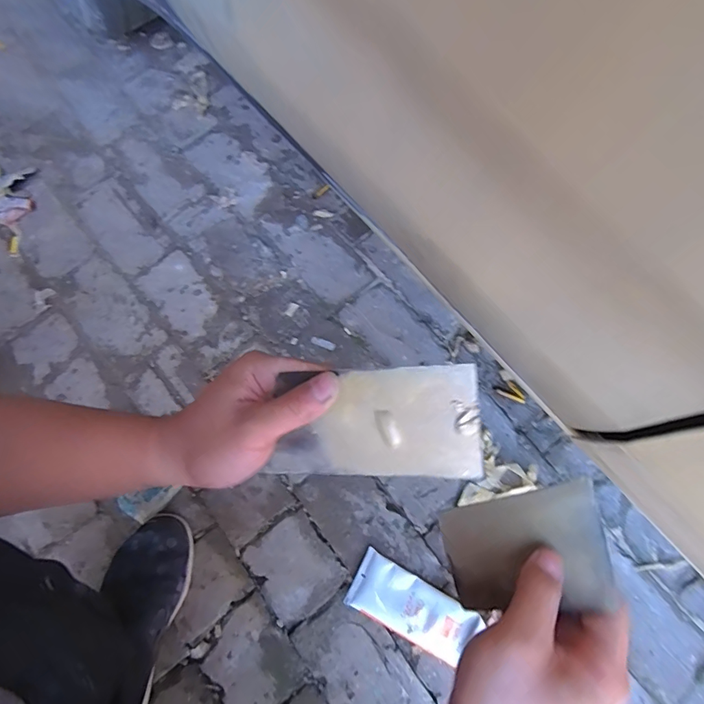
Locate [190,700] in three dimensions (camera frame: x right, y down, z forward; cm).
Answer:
(-20.7, 44.7, 55.8)

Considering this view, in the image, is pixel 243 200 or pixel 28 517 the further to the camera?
pixel 243 200

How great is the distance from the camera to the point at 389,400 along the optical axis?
0.27 meters

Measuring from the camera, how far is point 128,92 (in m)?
0.89

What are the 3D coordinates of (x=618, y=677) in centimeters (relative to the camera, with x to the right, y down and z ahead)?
(14.3, 17.5, 23.3)

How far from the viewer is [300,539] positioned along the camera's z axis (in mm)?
626

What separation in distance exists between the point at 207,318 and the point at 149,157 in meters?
0.37

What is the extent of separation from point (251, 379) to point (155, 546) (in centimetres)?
44.2

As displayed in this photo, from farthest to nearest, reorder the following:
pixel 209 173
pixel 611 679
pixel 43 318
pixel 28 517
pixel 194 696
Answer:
pixel 209 173, pixel 43 318, pixel 28 517, pixel 194 696, pixel 611 679

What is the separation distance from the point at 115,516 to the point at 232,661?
0.26m

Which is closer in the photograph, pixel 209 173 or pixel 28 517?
pixel 28 517

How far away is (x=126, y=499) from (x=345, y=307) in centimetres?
43.9

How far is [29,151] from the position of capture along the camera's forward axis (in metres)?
0.85

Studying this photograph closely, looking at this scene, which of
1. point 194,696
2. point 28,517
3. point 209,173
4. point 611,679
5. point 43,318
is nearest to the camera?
point 611,679

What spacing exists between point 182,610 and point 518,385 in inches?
22.91

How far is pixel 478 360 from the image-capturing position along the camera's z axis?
0.70m

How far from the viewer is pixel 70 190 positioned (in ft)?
2.71

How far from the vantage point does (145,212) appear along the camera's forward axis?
806mm

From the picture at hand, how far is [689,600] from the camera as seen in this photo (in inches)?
22.66

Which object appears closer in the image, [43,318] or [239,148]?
[43,318]

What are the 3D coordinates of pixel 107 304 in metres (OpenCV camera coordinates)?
(-0.419, -0.082, 0.747)

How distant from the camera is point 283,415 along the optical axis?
26.4 cm

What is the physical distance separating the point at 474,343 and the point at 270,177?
0.49m
